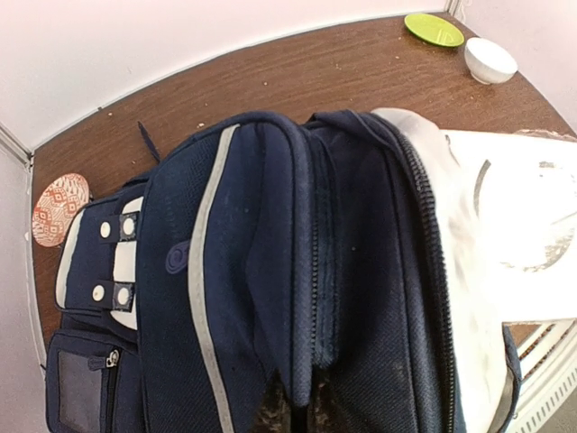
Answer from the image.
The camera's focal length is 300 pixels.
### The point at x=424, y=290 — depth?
3.4 inches.

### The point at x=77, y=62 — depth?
16.2 inches.

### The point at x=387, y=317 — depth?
3.4 inches.

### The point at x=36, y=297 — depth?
13.8 inches.

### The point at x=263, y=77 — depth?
20.1 inches.

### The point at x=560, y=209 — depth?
6.9 inches.

